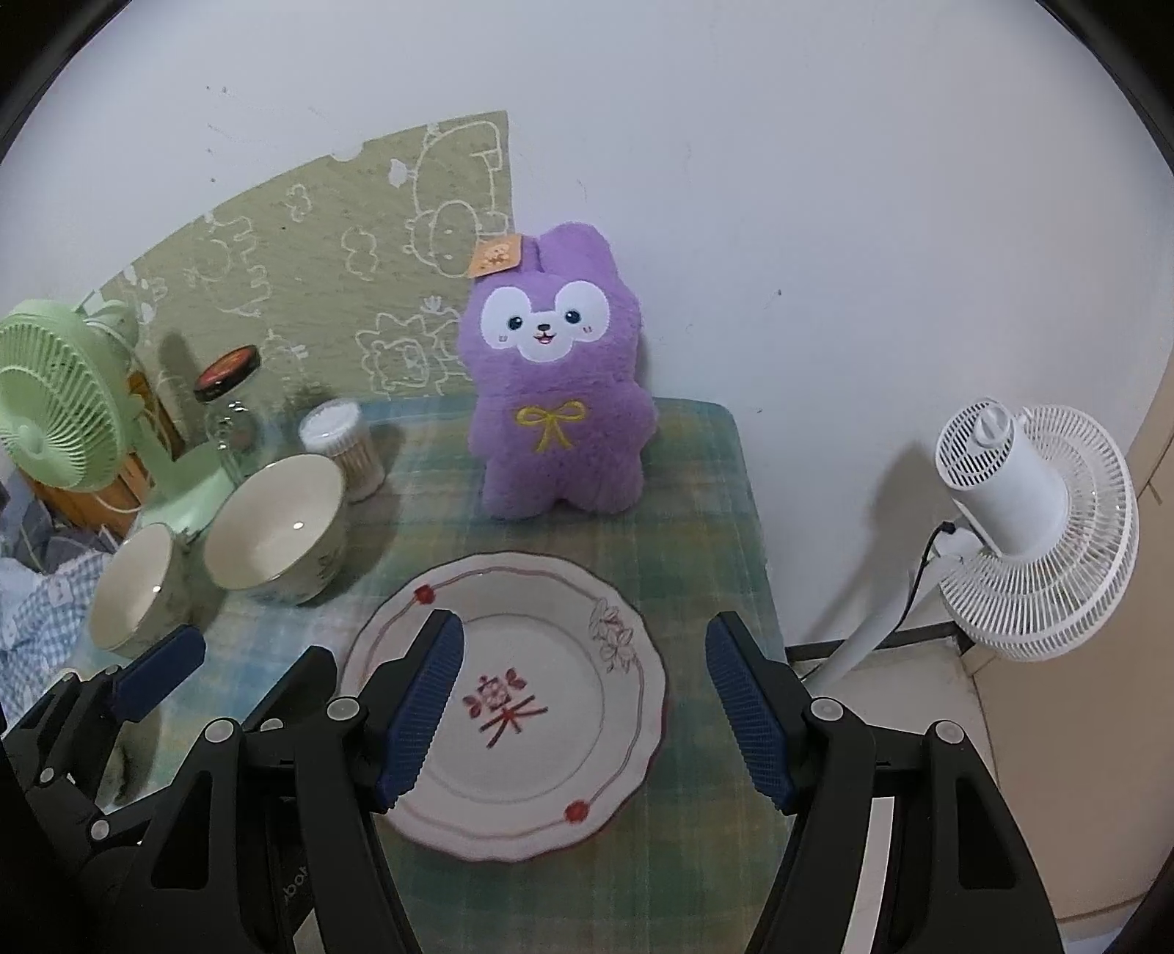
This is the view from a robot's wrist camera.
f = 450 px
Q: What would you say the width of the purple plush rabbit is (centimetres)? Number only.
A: 11.8
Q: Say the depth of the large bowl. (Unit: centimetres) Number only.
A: 29.3
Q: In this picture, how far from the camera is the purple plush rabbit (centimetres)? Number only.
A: 28.5
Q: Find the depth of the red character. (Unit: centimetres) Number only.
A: 23.0
